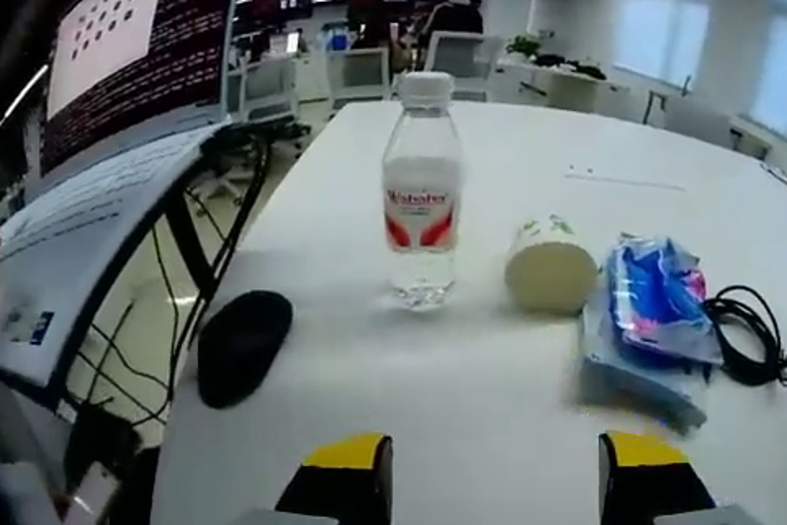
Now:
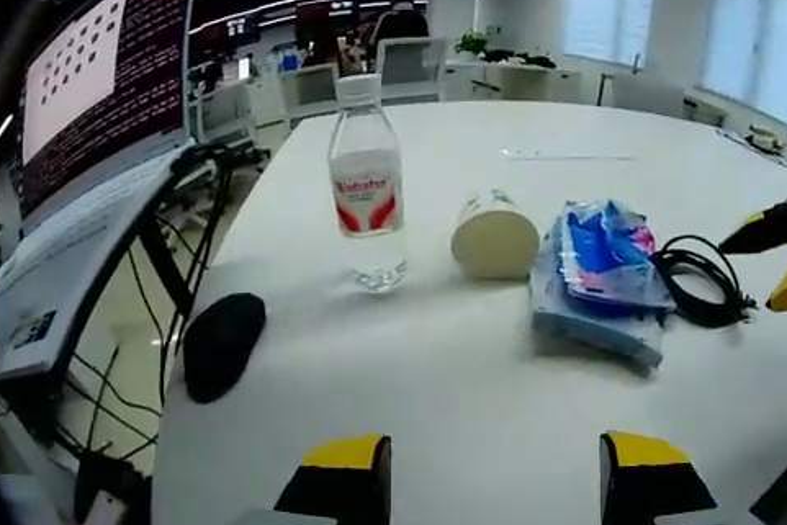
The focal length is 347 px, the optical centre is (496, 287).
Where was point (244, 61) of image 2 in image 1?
[293, 35]
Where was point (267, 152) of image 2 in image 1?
[307, 129]
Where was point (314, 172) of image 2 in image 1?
[359, 166]
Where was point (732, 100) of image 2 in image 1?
[777, 134]
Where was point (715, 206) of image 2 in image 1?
[761, 251]
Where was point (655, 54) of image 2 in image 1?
[705, 78]
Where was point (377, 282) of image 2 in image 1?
[417, 298]
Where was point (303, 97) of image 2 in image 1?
[350, 78]
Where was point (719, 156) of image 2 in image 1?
[763, 194]
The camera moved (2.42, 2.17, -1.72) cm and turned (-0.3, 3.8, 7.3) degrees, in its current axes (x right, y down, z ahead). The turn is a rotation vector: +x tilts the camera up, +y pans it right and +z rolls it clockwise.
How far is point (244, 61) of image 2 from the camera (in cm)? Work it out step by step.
In image 1: (293, 35)
Lens distortion: too large to triangulate
Depth ≈ 207.2 cm
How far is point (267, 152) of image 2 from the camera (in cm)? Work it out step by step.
In image 1: (307, 129)
Lens distortion: too large to triangulate
Depth ≈ 257.6 cm
